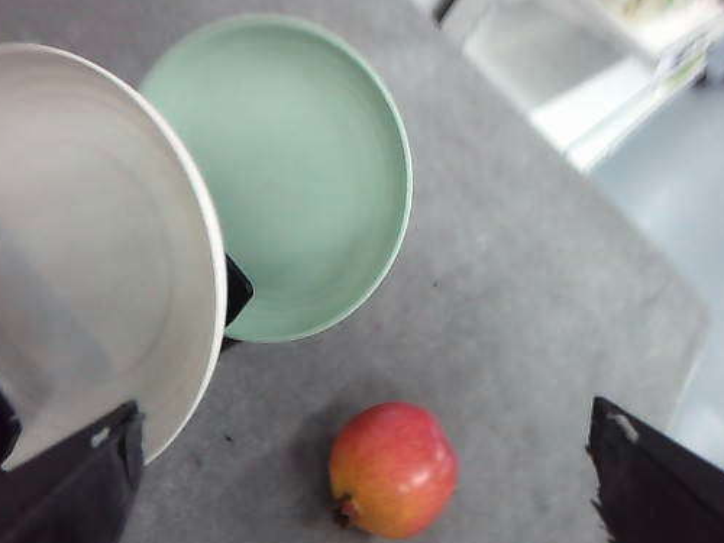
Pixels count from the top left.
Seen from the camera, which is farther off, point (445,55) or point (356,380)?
I think point (445,55).
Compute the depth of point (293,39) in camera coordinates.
Looks like 0.406 meters.
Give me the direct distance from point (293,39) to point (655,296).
They're about 0.565 meters apart.
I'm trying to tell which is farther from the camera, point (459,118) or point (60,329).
Point (459,118), I'd say.
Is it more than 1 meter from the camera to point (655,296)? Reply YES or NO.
NO.
